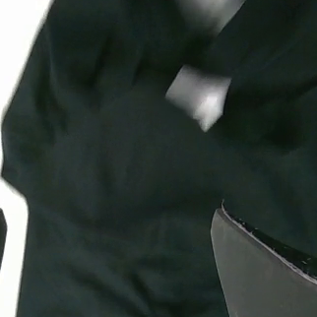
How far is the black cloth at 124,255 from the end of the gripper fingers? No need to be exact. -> around 17 centimetres
